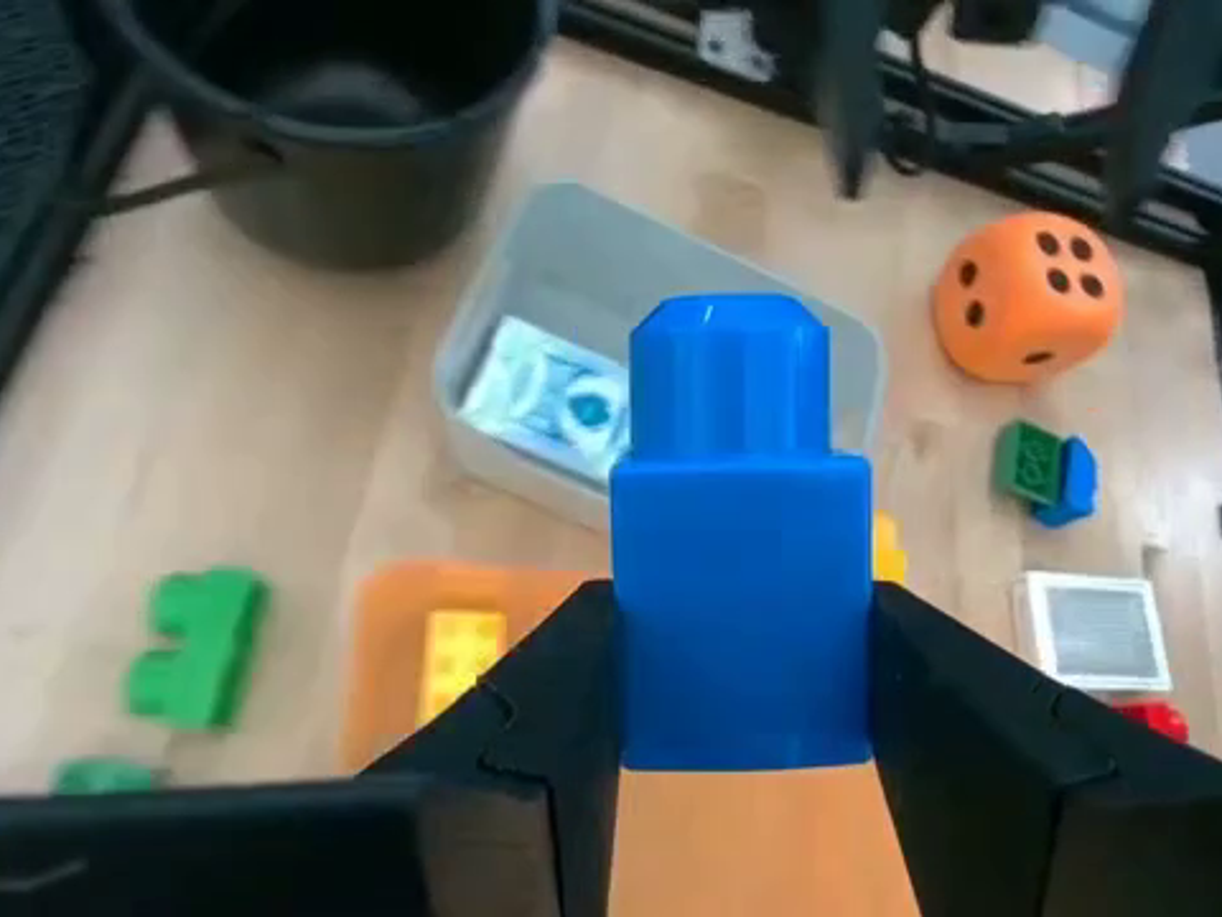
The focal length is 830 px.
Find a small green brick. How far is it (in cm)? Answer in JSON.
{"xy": [1029, 447], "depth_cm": 50.2}
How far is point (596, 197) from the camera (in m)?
0.395
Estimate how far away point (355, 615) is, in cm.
37.2
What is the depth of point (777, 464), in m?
0.095
